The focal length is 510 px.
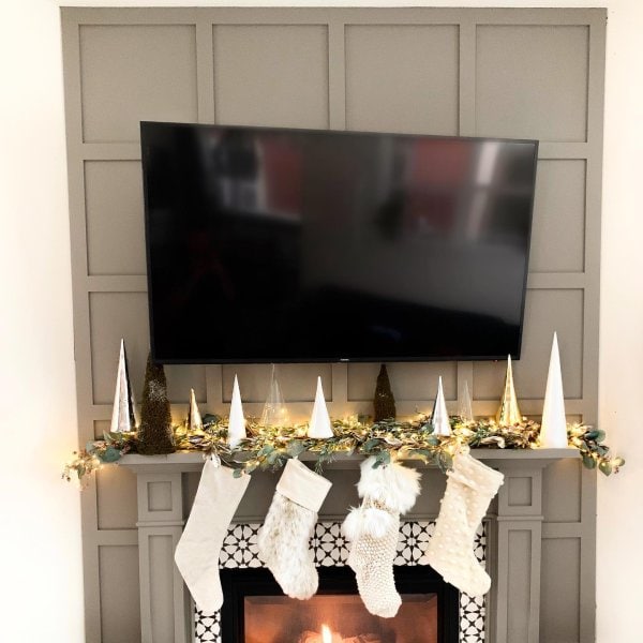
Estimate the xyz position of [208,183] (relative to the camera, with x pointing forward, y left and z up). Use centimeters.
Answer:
(174, 39, 47)

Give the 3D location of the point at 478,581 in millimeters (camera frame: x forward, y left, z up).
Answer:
(1845, -566, -938)

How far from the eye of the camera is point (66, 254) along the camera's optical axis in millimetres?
1932

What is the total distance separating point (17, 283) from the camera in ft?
6.09

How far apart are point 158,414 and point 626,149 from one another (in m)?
1.99

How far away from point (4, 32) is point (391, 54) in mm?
1383

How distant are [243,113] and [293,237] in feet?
1.76

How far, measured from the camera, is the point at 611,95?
1.94m

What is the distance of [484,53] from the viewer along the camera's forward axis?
6.34ft

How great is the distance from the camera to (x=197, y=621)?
201 cm

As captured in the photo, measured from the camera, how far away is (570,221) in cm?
198

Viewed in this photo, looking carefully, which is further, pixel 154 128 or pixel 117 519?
pixel 117 519

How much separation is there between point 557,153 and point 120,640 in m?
2.54

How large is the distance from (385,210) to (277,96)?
0.61 metres

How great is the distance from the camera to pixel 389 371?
200 cm

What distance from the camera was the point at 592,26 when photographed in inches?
76.0

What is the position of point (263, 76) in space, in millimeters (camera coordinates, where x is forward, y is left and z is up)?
(1914, 219, 917)

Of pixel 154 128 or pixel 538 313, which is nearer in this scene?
pixel 154 128

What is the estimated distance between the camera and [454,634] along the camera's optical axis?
6.70ft

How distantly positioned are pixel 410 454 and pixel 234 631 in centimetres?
103
